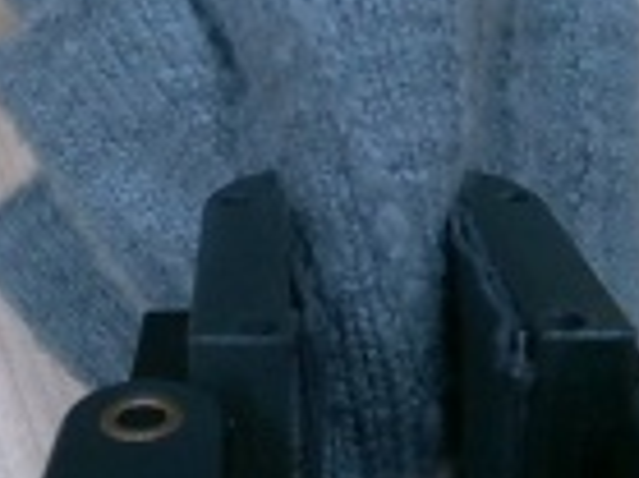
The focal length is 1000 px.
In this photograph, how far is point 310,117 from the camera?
0.082 m

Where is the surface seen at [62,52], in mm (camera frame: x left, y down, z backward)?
(23, -17, -87)

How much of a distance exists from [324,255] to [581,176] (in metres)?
0.039

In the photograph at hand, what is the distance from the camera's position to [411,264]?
0.086 metres

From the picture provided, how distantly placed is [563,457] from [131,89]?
0.047 meters

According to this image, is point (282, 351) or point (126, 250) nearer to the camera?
point (282, 351)

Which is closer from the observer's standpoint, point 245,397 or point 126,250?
point 245,397

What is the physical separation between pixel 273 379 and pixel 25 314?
9.7 centimetres

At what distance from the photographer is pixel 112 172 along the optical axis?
90mm

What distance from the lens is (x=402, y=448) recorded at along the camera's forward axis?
0.293 feet

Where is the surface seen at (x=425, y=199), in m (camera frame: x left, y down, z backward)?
(-0.009, -0.003, -0.085)

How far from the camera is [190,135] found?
0.088 meters

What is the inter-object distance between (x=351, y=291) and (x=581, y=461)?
23 millimetres

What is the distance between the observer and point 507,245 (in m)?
0.082

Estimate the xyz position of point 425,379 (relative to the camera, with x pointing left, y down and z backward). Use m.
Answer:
(-0.009, 0.012, -0.089)

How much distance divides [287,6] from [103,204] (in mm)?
26

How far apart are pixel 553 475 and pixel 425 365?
1.8 centimetres

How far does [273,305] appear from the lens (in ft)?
0.241

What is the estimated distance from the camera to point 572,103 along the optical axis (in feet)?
0.353

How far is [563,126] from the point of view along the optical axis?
108mm
